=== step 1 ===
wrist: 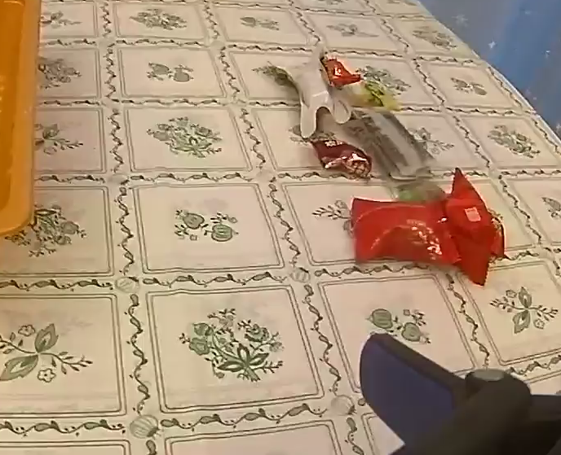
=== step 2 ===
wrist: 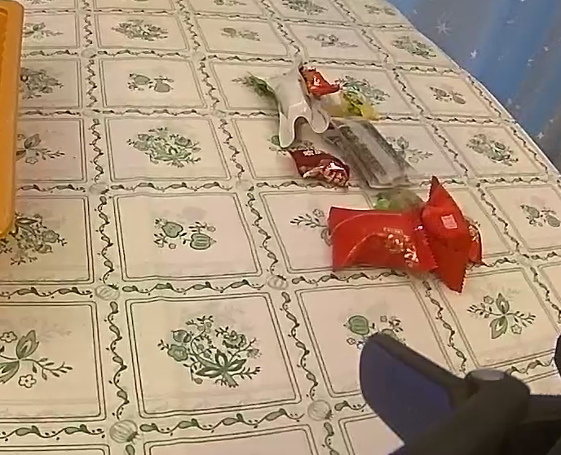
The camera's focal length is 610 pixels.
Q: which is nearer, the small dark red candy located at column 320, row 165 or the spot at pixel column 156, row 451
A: the spot at pixel column 156, row 451
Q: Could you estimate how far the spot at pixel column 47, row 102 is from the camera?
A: around 44.8 centimetres
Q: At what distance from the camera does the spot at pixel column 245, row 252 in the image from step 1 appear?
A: around 37.0 centimetres
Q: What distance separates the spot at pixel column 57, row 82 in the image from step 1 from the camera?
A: around 45.0 centimetres
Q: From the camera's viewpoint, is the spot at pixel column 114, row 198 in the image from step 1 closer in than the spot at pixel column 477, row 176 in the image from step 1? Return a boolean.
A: true
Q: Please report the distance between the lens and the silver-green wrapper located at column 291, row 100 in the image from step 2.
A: around 48.4 centimetres
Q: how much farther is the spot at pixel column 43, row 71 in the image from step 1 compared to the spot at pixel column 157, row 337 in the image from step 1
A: around 14.5 centimetres
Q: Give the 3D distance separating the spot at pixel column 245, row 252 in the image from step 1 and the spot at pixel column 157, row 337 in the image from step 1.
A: around 8.3 centimetres
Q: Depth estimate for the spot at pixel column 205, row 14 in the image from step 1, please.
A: around 57.4 centimetres
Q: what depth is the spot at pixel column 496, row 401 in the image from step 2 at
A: around 9.0 centimetres
